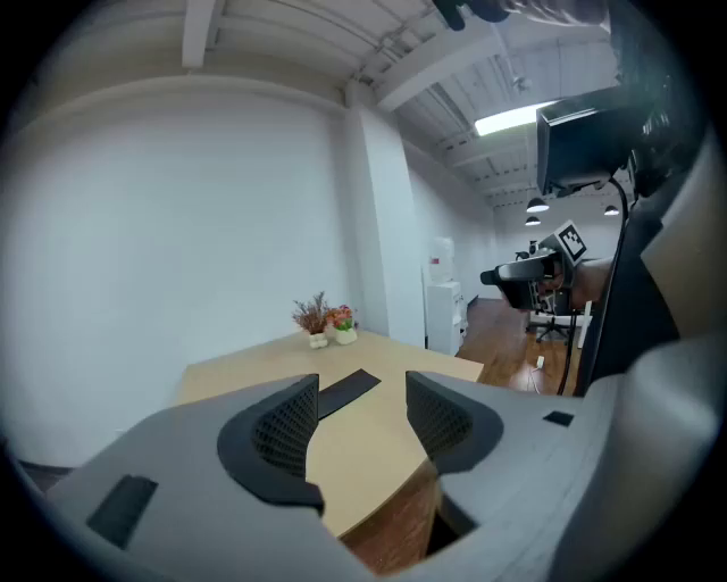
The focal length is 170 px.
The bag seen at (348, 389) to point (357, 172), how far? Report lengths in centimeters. 146 centimeters
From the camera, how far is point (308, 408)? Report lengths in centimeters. 9 centimeters
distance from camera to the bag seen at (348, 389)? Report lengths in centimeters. 51 centimeters
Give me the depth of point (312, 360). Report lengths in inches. 29 inches
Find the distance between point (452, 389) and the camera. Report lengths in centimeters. 8 centimeters
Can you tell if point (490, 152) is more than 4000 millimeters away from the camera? nope
